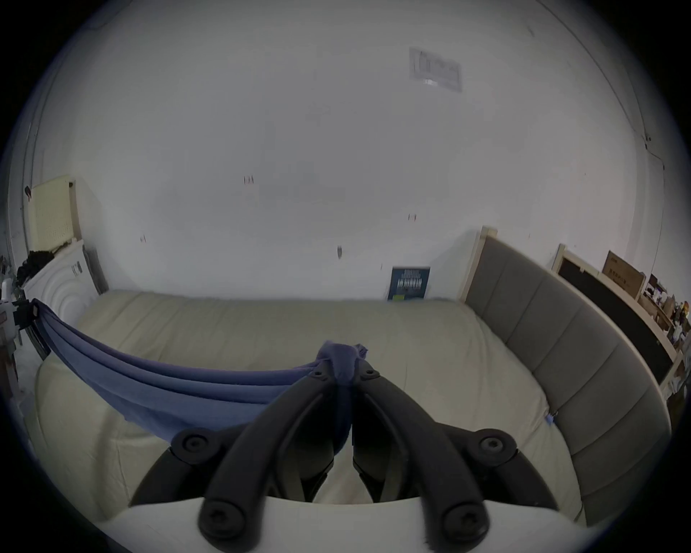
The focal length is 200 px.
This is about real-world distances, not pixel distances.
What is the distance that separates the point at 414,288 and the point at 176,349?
956mm

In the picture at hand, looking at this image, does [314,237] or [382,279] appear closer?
[314,237]

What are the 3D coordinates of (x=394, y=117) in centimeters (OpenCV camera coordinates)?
(17.1, -55.5, 55.7)

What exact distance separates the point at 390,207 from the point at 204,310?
0.82 meters

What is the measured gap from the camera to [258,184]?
0.64 meters

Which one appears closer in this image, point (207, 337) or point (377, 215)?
point (207, 337)

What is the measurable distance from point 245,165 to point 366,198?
453mm

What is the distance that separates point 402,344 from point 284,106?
0.88m

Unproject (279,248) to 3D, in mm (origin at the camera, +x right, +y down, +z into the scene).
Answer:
(-258, -107, 757)

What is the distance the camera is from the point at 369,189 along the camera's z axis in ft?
2.23

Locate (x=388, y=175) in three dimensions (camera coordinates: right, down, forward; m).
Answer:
(0.151, -0.359, 0.659)

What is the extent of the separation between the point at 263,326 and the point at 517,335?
2.764ft

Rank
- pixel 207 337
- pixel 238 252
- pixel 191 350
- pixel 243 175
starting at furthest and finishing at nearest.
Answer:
pixel 238 252 > pixel 243 175 > pixel 207 337 > pixel 191 350

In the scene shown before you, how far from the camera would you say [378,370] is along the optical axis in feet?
1.64

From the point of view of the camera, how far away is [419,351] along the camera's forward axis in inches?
22.10

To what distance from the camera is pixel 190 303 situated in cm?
69.7

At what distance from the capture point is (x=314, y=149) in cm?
60.0

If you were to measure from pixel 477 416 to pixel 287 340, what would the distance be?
56.5cm

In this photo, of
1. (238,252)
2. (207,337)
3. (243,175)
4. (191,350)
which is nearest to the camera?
(191,350)

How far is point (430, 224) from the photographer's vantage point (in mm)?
752

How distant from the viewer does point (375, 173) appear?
2.142ft

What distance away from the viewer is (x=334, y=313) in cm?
72.7

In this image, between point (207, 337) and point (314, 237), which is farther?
point (314, 237)
